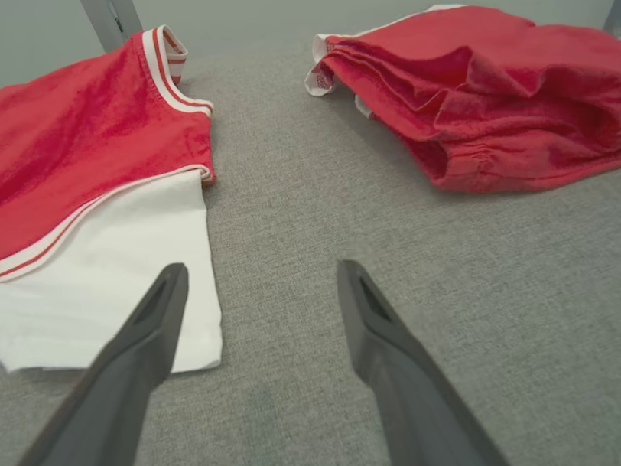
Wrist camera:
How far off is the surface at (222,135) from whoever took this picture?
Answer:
The depth is 26.0 centimetres.
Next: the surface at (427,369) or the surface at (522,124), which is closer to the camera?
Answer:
The surface at (427,369).
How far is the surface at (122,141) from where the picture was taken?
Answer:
25.4 centimetres.
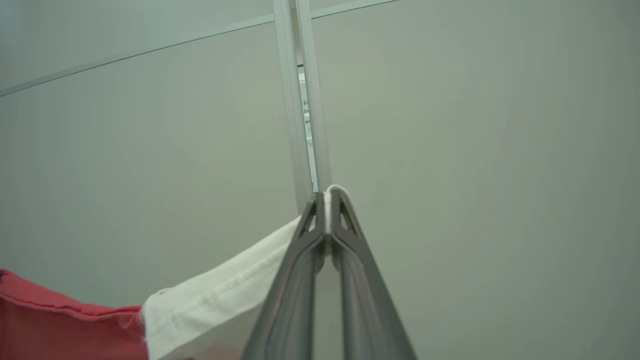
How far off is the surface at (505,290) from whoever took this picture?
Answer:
The depth is 48.9 centimetres.
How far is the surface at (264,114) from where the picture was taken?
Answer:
56.9 centimetres.
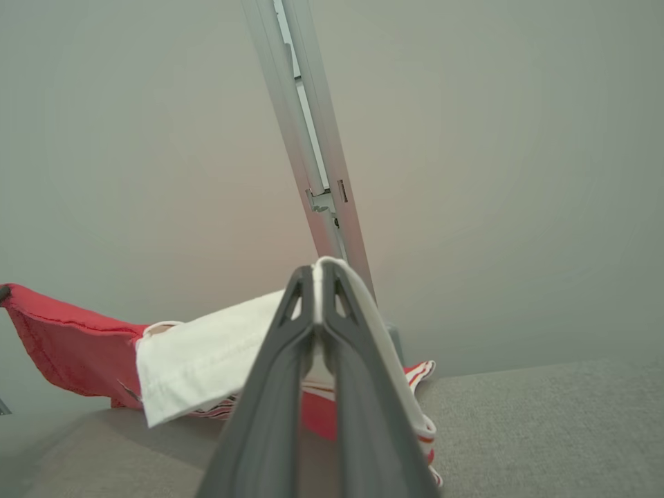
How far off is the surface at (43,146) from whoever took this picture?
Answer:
The depth is 52.3 centimetres.
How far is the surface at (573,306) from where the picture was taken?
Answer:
54.8 centimetres.
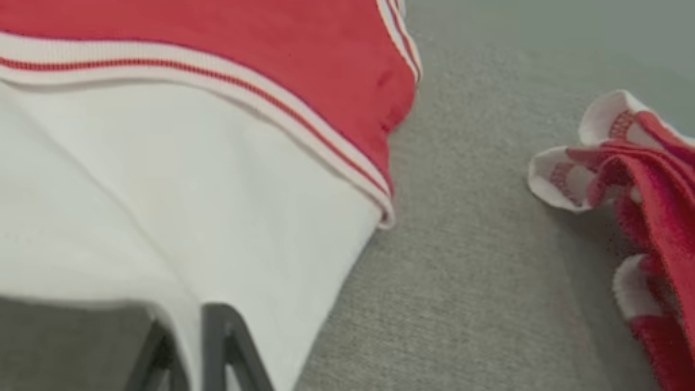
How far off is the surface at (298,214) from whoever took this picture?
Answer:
The depth is 16.6 centimetres.
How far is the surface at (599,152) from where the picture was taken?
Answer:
22.4 centimetres.
